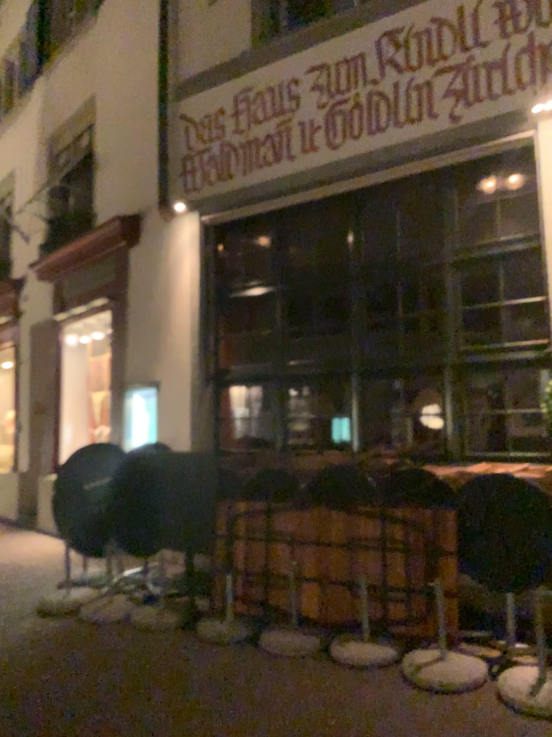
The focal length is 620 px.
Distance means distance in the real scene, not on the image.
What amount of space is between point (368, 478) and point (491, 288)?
1.78m

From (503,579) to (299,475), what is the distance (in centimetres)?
159

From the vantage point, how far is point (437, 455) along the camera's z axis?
4.77 meters

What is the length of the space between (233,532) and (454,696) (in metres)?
1.88

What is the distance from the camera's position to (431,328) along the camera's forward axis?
4.98 m

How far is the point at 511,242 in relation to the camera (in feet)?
15.3

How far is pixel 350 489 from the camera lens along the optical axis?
4.18m

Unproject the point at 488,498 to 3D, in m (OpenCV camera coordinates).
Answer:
(1.29, 0.83, 3.75)

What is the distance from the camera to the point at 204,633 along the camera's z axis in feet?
13.5

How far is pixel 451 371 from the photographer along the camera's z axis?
16.0 feet

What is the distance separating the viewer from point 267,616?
13.9ft

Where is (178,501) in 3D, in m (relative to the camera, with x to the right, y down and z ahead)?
(-0.77, 1.12, 5.00)

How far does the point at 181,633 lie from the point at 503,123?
4.27 meters

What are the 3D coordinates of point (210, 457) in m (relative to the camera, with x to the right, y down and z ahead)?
(-0.51, 0.76, 4.90)

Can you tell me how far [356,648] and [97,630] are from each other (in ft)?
6.01

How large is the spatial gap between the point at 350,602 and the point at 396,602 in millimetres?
306

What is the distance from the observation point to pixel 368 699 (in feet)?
10.4

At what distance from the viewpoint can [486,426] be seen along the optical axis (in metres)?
4.70
